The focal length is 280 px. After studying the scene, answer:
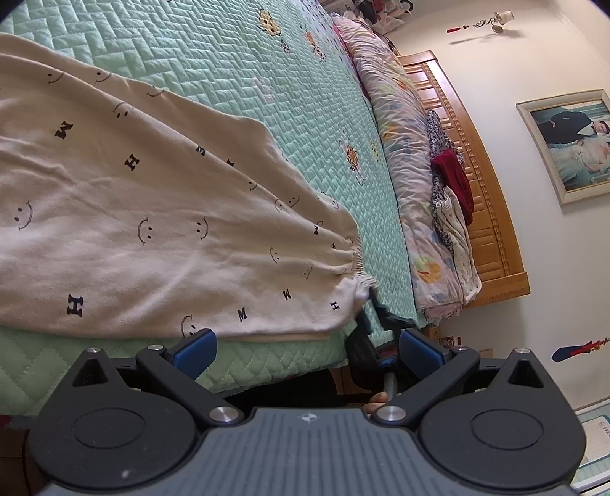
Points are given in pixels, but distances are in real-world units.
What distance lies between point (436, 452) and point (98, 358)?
0.10 meters

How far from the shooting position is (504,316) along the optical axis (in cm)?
132.2

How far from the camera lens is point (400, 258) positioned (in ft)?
2.53

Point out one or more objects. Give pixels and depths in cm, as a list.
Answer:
- gathered cuff (358, 284): 38.5 cm
- green quilt (267, 76): 35.1 cm

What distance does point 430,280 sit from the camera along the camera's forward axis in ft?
2.83

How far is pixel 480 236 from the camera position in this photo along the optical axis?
130.2 centimetres

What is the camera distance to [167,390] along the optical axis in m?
0.07

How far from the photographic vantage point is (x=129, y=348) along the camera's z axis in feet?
0.44

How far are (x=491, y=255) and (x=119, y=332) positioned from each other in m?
1.56

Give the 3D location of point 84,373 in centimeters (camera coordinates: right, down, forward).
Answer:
(-7.6, 3.7, 6.9)

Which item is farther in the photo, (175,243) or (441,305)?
(441,305)

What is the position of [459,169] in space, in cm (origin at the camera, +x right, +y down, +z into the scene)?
(62.7, -39.7, 102.1)

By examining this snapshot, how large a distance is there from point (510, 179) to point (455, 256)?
37.60 inches

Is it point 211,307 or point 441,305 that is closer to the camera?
point 211,307

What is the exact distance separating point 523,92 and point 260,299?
7.415 feet

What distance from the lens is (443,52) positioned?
1595 millimetres

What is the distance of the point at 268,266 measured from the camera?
0.26 meters

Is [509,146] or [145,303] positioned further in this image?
[509,146]
